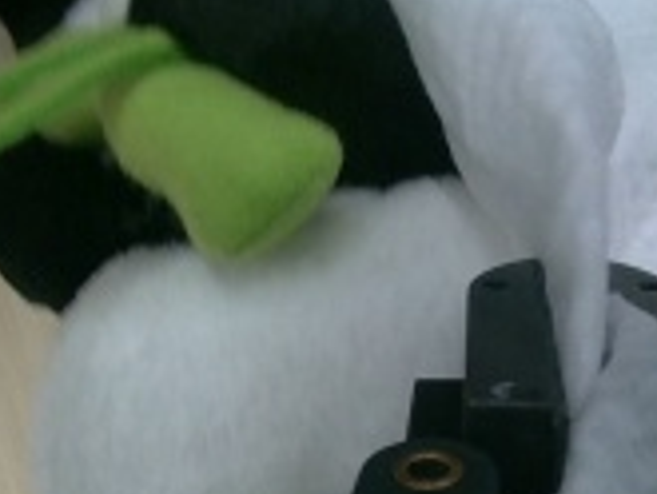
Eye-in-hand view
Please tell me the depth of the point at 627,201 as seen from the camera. It's about 12.6 cm away.
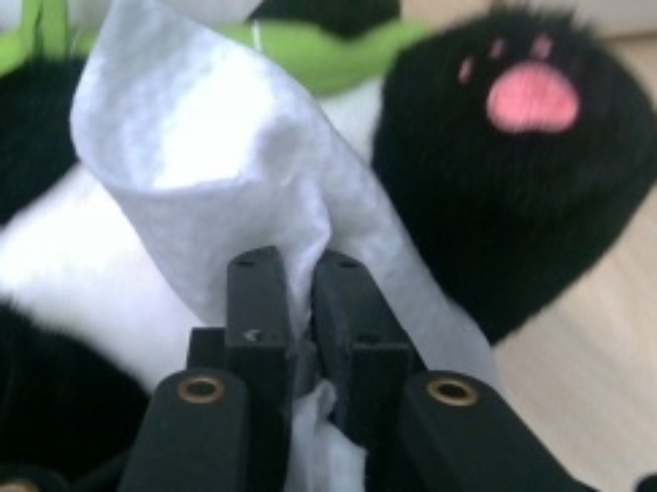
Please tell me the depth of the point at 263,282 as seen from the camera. It's about 8.9 cm away.
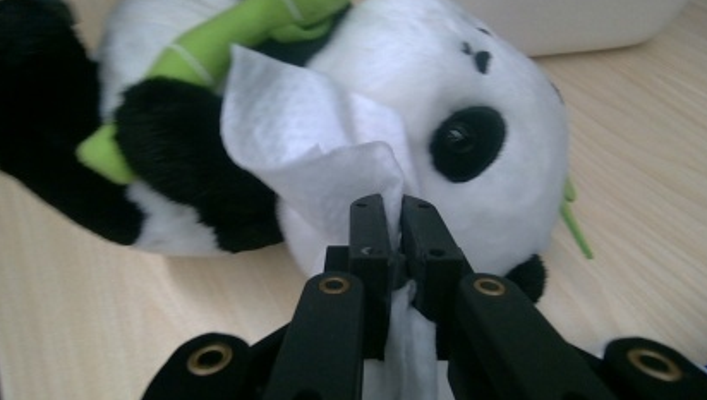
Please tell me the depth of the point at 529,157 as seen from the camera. It's about 13.4 cm away.
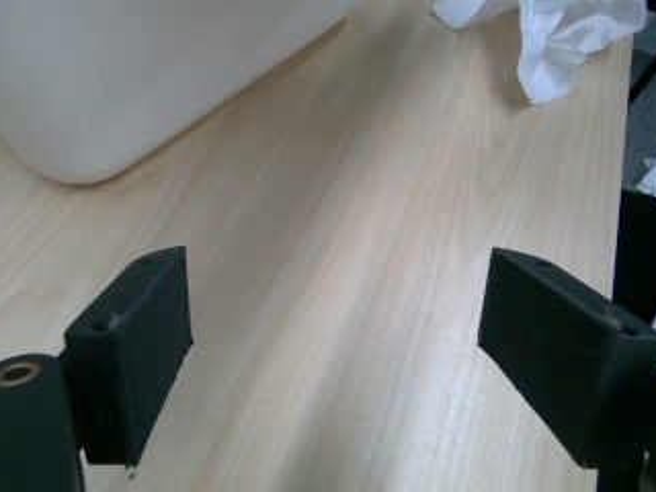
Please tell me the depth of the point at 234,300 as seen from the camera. It's about 20.4 cm away.
